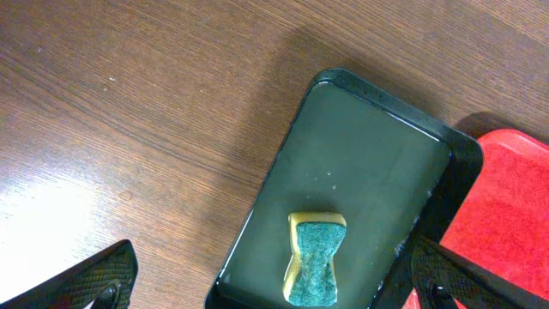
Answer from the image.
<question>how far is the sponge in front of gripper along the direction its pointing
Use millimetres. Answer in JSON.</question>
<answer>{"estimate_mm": 143}</answer>
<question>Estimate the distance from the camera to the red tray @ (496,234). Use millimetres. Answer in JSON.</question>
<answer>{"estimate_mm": 321}</answer>
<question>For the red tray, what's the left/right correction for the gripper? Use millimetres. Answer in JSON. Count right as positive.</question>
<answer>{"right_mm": 258}</answer>
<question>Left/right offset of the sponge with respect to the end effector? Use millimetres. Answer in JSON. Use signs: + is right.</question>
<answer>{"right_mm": 42}</answer>
